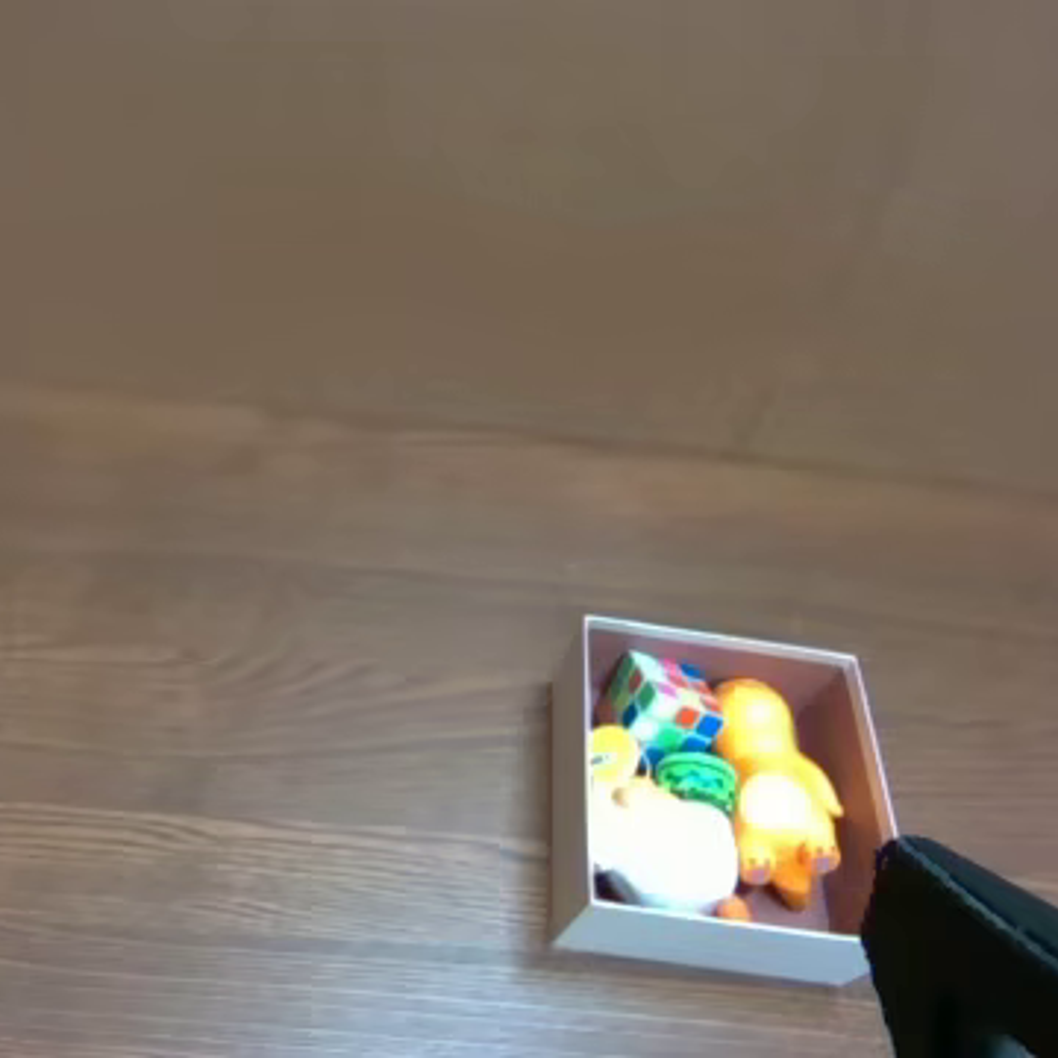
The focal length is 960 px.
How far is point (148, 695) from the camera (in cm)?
66.2
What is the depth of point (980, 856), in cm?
67.2
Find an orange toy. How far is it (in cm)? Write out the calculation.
Position in the image: (789, 794)
Edges: (762, 683), (803, 906)
Apparent size = sqrt((803 - 762)**2 + (906 - 683)**2) = 227 px
Physical size ~ 14.3 cm
Depth = focal length * physical size / apparent size = 960 * 14.3 / 227 = 60.5 cm
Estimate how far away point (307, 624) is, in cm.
71.5
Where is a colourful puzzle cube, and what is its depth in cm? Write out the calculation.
Position in the image: (662, 703)
Edges: (624, 655), (698, 750)
Apparent size = sqrt((698 - 624)**2 + (750 - 655)**2) = 120 px
Physical size ~ 7.7 cm
Depth = focal length * physical size / apparent size = 960 * 7.7 / 120 = 61.6 cm
